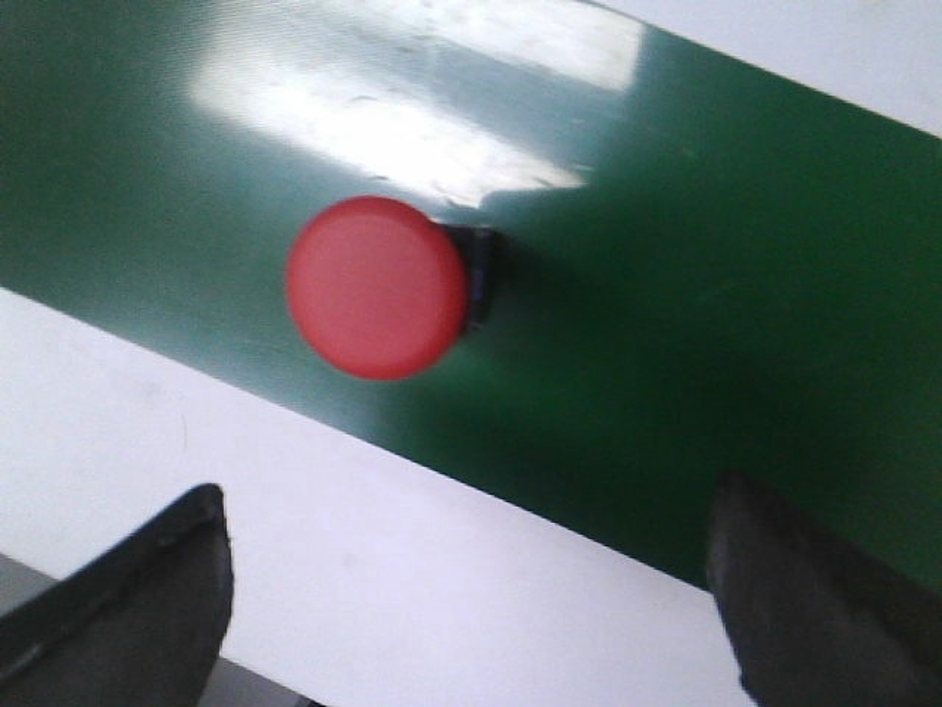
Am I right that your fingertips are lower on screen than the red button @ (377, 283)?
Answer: Yes
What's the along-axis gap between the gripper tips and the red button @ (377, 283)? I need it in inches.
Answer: 1in
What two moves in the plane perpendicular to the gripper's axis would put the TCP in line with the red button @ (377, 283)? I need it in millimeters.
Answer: Left 19mm, then up 35mm
